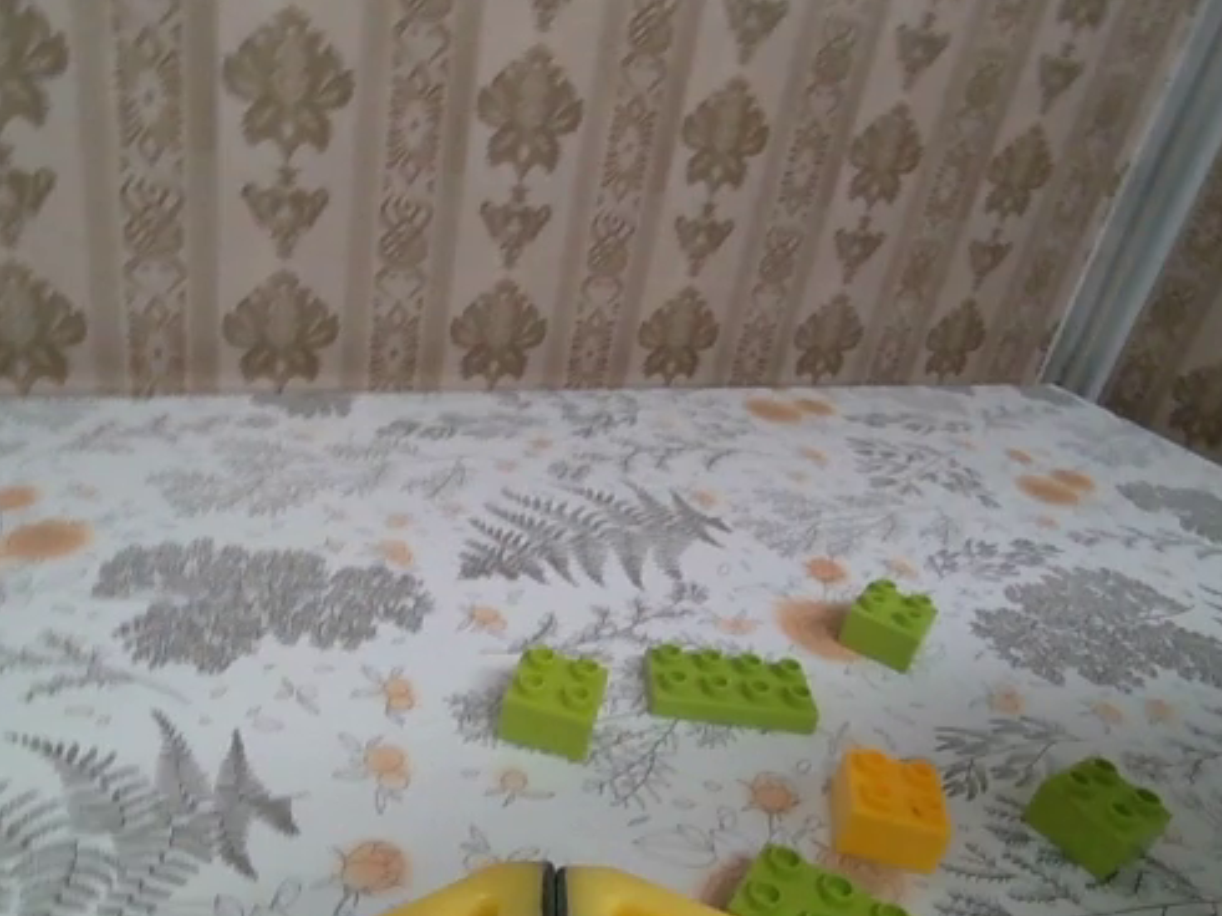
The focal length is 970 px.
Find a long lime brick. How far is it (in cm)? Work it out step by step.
Location: (730, 688)
Endpoints: (645, 677), (815, 700)
Span in the image = √((815 − 645)² + (700 − 677)²) = 172 px
Physical span ≈ 6.4 cm
Distance from the camera = focal length × physical span / span in the image = 970 × 6.4 / 172 = 36.1 cm
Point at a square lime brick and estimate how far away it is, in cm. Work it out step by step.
Location: (556, 700)
Endpoints: (537, 751), (565, 655)
Span in the image = √((565 − 537)² + (751 − 655)²) = 100 px
Physical span ≈ 3.6 cm
Distance from the camera = focal length × physical span / span in the image = 970 × 3.6 / 100 = 34.9 cm
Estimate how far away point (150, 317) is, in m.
0.55
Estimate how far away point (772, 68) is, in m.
0.62
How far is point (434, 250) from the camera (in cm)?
59.3
